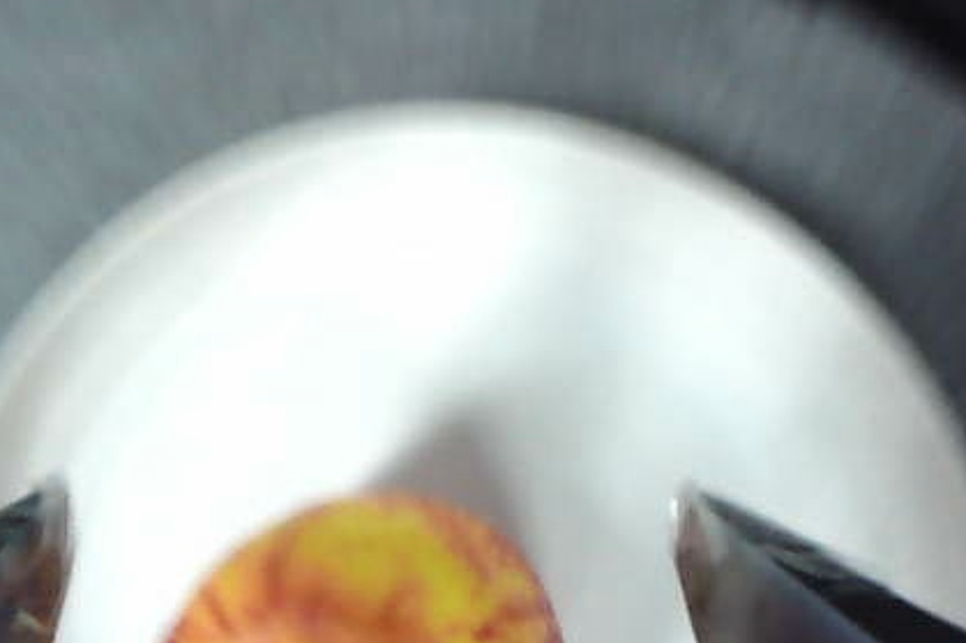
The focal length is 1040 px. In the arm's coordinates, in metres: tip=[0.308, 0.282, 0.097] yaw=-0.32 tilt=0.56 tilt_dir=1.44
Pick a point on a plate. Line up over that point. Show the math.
Plate: pixel (510, 312)
Where the gripper would land: (393, 509)
Error right in the picture: about 0.019 m
Error up in the picture: about 0.039 m
Picture right, in the arm's axes = (cos(yaw), sin(yaw)) = (cos(-0.32), sin(-0.32)) = (0.949, -0.315)
Picture up, in the arm's axes = (-sin(yaw), cos(yaw)) = (0.315, 0.949)
Move = error right * picture right + error up * picture up = 0.019 * (0.949, -0.315) + 0.039 * (0.315, 0.949) = (0.030, 0.031) m
Target = tip + move = (0.308, 0.282) + (0.030, 0.031) = (0.338, 0.313) m
Length of the move = sqrt(0.030^2 + 0.031^2) = 0.043 m
Lined up already (within 0.02 m)? 0.043 >= 0.02, so no
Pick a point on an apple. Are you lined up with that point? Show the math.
Apple: pixel (376, 637)
Where the gripper would land: (393, 509)
Error right in the picture: about -0.001 m
Error up in the picture: about -0.018 m
Picture right, in the arm's axes = (cos(yaw), sin(yaw)) = (cos(-0.32), sin(-0.32)) = (0.949, -0.315)
Picture up, in the arm's axes = (-sin(yaw), cos(yaw)) = (0.315, 0.949)
Move = error right * picture right + error up * picture up = -0.001 * (0.949, -0.315) + (-0.018) * (0.315, 0.949) = (-0.007, -0.017) m
Target = tip + move = (0.308, 0.282) + (-0.007, -0.017) = (0.301, 0.265) m
Length of the move = sqrt((-0.007)^2 + (-0.017)^2) = 0.018 m
Lined up (within 0.02 m)? 0.018 < 0.02, so yes
